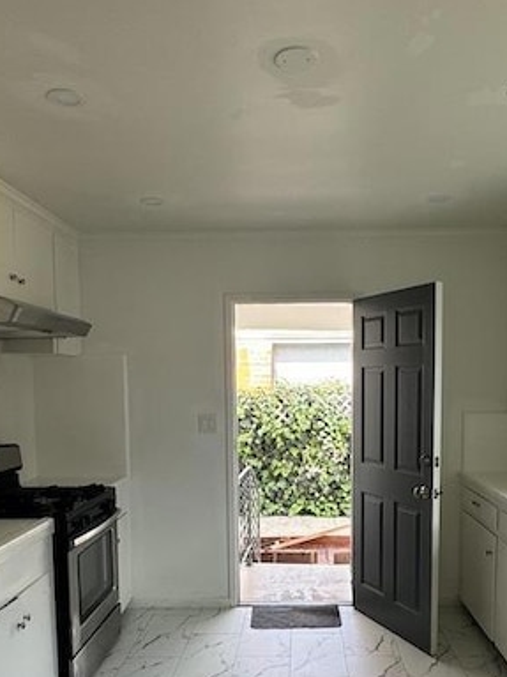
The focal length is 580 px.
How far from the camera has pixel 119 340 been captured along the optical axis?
3.77 metres

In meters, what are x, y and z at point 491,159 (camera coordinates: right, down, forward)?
(1.03, -0.73, 2.59)

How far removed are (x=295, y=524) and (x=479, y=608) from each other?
3046 mm

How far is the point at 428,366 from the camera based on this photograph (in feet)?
9.63

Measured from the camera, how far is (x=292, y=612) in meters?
3.46

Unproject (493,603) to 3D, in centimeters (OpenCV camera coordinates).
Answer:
(128, 141, 281)

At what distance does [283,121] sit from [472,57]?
68 cm

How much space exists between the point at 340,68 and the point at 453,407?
2353 millimetres

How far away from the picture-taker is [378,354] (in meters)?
3.39

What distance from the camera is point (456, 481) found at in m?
3.53

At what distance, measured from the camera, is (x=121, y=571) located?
11.2 feet

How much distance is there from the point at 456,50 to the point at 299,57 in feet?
1.44

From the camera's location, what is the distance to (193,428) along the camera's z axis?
3700mm

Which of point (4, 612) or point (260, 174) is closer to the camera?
point (4, 612)

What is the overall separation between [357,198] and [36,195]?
160 centimetres

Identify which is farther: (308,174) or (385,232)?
(385,232)

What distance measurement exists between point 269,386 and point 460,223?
3930 mm

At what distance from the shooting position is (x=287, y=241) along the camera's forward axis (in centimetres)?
378

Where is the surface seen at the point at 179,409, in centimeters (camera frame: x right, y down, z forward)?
(-46, 48, 372)

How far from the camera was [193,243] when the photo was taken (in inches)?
150

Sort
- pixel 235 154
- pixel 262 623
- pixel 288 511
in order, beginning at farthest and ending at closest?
pixel 288 511 → pixel 262 623 → pixel 235 154

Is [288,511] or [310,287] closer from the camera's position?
[310,287]

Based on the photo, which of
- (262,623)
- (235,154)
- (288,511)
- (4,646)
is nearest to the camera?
(4,646)
